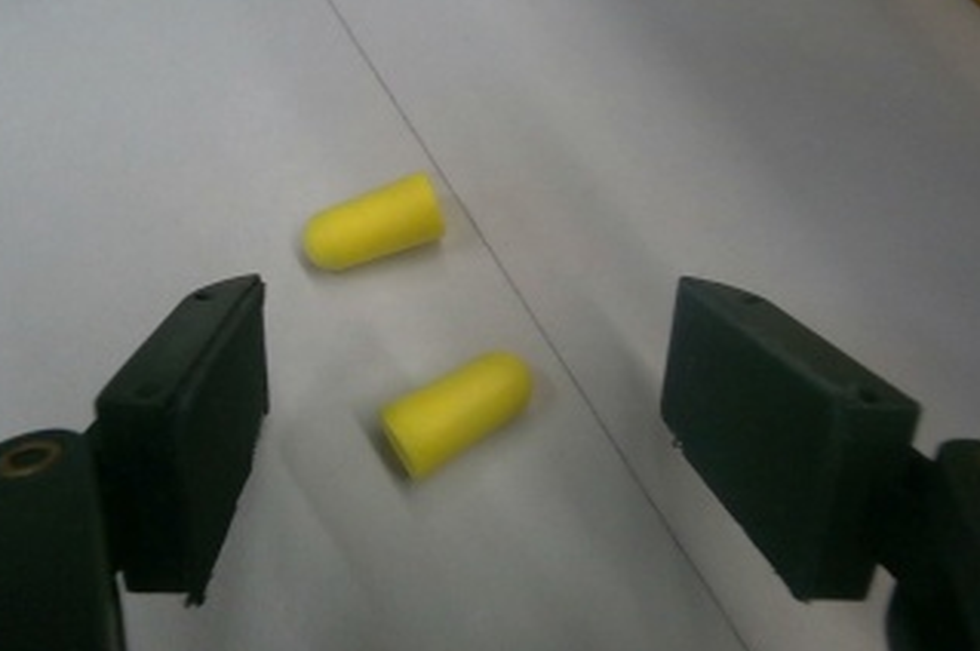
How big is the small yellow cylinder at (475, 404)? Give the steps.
Physical span ≈ 2.4 cm
Edge pixels: (393, 447), (529, 376)
Span in pixels = √((529 - 393)² + (447 - 376)²) = 153 px
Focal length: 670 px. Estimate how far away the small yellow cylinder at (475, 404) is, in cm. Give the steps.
Depth = focal length · physical span / span in pixels = 670 · 2.4 / 153 = 10.5 cm
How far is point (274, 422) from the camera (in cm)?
11.2
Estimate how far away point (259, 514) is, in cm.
10.6
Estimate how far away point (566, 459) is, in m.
0.108
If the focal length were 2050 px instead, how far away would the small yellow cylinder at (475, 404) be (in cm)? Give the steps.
Depth = focal length · physical span / span in pixels = 2050 · 2.4 / 153 = 32.2 cm
